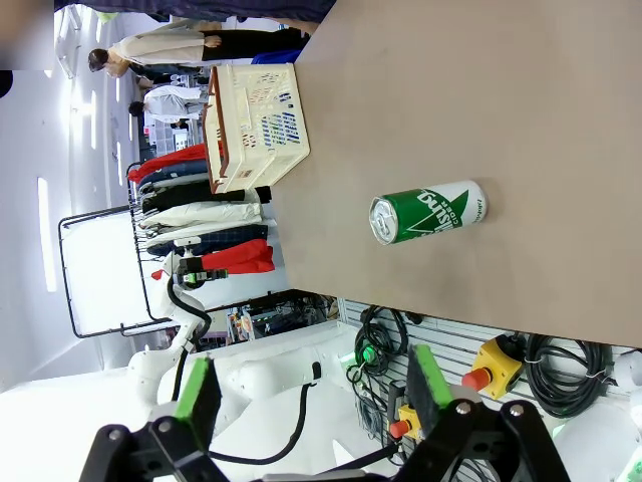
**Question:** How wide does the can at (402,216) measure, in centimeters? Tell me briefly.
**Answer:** The physical width of the can at (402,216) comes out to 4.8 cm.

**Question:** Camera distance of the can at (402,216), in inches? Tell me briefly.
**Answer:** From where the picture was taken, the can at (402,216) is about 13.6 in away.

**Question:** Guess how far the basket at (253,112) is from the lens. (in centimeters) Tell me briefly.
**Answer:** From the lens, the basket at (253,112) is about 79.9 cm away.

